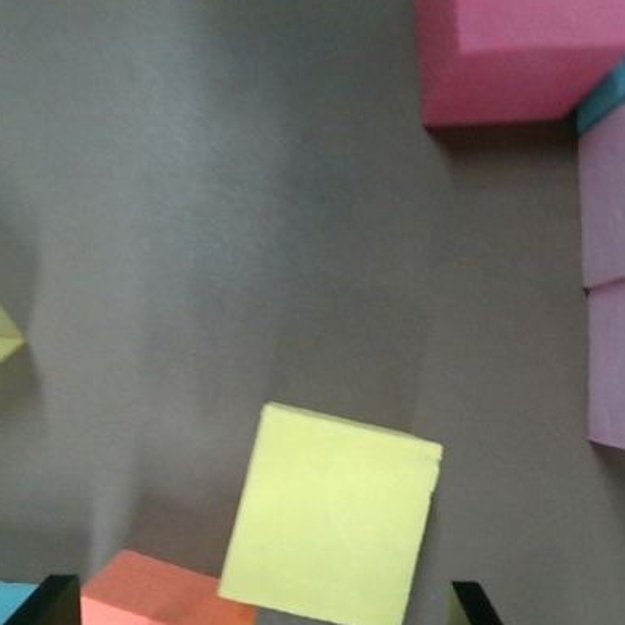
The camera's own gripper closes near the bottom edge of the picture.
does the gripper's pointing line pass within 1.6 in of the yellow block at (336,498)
Yes
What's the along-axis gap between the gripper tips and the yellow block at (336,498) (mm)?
37
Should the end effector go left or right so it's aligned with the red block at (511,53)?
right
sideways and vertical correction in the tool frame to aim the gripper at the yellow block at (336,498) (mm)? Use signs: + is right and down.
[21, -20]
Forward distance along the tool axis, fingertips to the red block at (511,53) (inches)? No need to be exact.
2
